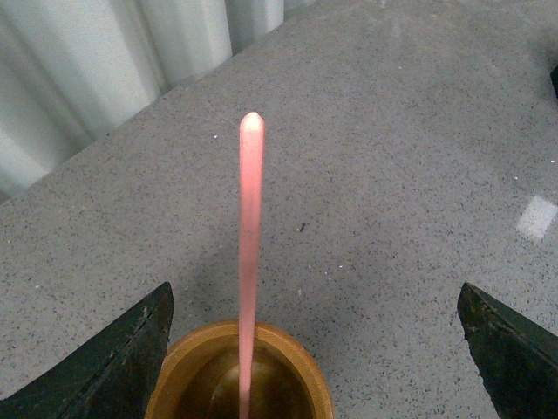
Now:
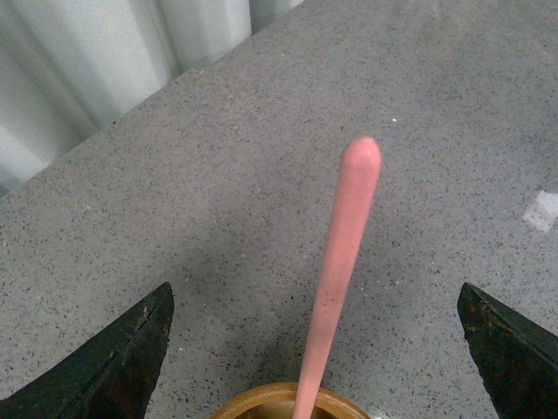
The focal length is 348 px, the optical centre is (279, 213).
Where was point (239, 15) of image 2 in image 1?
[219, 39]
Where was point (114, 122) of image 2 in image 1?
[108, 134]
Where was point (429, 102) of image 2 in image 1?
[389, 111]
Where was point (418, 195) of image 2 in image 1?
[377, 192]
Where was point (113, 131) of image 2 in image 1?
[107, 142]
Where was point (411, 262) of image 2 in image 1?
[370, 249]
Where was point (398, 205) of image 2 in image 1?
[359, 200]
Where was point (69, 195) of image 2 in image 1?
[66, 197]
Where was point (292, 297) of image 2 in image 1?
[264, 281]
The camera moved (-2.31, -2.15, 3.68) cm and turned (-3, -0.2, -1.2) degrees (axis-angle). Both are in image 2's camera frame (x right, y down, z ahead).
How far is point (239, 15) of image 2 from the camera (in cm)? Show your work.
In image 1: (219, 39)
Lens distortion: small
With the camera's turn undone = (219, 39) rotated by (3, 0.2, 1.2) degrees = (223, 14)
Shift in x = 223 - 239 = -16 px
Pixels from centre = 223 - 279 = -56 px
Depth = (focal length · move right - pixels from centre · move ahead) / shift = (348 · (-2.31) - (-56) · 3.68) / (-16) = (-803.88 - (-206.08)) / (-16) = -597.8 / (-16) = 37.4 cm
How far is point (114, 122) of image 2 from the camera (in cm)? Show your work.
In image 1: (108, 134)
Lens distortion: small
With the camera's turn undone = (108, 134) rotated by (3, 0.2, 1.2) degrees = (109, 111)
Shift in y = 111 - 122 = -11 px
Pixels from centre = 111 - 213 = -102 px
Depth = (focal length · move down - pixels from centre · move ahead) / shift = (348 · (-2.15) - (-102) · 3.68) / (-11) = (-748.2 - (-375.36)) / (-11) = -372.84 / (-11) = 33.9 cm
